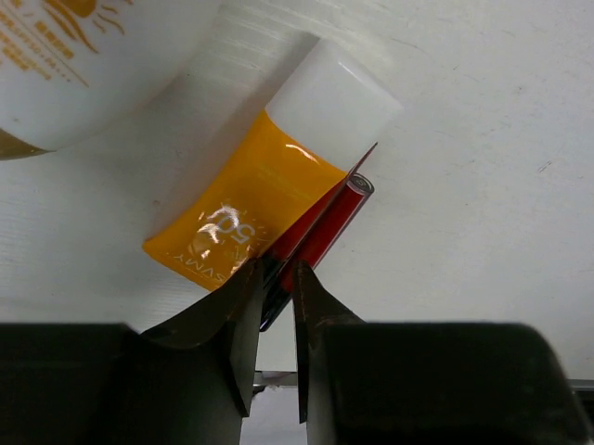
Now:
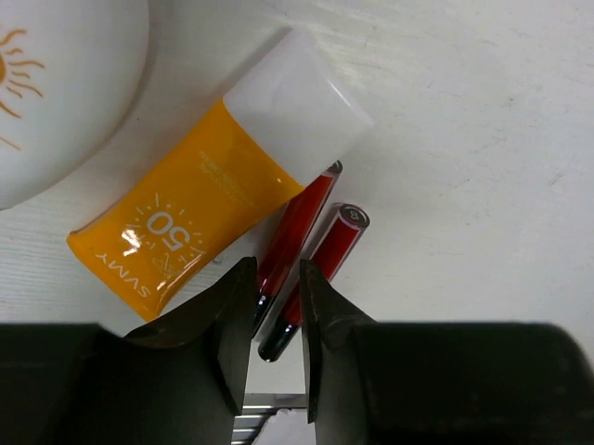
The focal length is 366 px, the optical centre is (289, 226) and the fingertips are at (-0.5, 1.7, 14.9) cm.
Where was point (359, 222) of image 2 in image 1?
[365, 187]
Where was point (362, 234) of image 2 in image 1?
[366, 201]
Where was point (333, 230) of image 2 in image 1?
[340, 195]
